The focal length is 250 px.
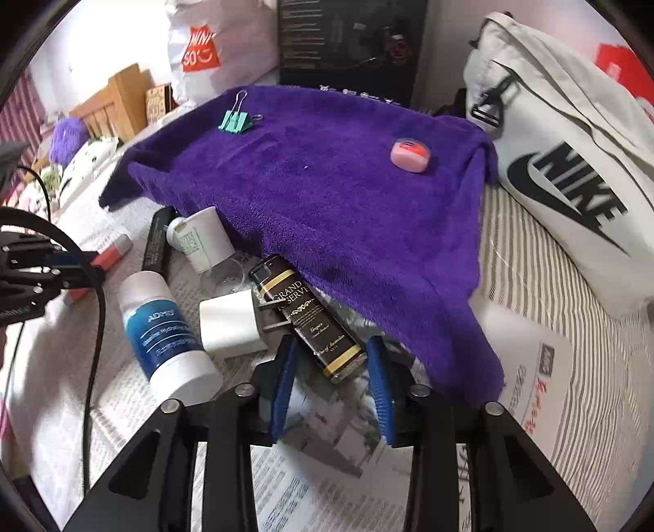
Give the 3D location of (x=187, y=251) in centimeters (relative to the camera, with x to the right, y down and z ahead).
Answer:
(-8.1, -1.5, 12.4)

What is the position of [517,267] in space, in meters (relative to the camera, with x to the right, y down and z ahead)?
(0.145, -0.008, 0.158)

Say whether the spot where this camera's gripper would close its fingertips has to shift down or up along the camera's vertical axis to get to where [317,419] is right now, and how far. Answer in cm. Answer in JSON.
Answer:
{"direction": "down", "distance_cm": 3.2}

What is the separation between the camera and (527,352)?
0.379 ft

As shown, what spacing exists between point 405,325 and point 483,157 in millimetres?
171

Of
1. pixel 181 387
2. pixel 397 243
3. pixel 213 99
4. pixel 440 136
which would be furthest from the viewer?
pixel 213 99

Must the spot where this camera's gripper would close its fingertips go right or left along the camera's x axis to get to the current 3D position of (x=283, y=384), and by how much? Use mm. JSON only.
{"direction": "left", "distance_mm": 19}

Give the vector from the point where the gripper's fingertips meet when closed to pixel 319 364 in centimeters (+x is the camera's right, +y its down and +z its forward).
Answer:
(-0.7, 0.3, -1.7)

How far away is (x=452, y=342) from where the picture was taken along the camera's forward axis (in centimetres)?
9.8

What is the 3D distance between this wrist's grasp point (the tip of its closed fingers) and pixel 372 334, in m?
0.02

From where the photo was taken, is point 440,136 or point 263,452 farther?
point 440,136

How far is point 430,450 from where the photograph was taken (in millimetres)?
51

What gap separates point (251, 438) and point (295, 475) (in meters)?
0.05

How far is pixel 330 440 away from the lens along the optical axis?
4.04 inches

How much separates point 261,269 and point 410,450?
4.83 inches

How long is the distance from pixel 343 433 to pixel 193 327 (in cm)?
10.1

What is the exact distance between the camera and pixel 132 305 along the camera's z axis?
0.10 metres

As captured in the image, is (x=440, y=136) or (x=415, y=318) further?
(x=440, y=136)

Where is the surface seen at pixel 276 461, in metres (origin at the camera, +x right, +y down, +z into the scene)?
(-0.027, 0.088, 0.095)

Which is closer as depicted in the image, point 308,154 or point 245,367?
point 245,367

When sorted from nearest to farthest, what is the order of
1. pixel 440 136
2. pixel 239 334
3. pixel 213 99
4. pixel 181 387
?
1. pixel 181 387
2. pixel 239 334
3. pixel 440 136
4. pixel 213 99

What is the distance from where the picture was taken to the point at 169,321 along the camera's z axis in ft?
0.34

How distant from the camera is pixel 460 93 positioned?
0.27m

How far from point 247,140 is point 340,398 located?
0.837 ft

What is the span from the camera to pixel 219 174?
0.647 feet

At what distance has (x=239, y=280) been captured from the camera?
147 mm

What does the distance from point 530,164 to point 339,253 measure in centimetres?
20.0
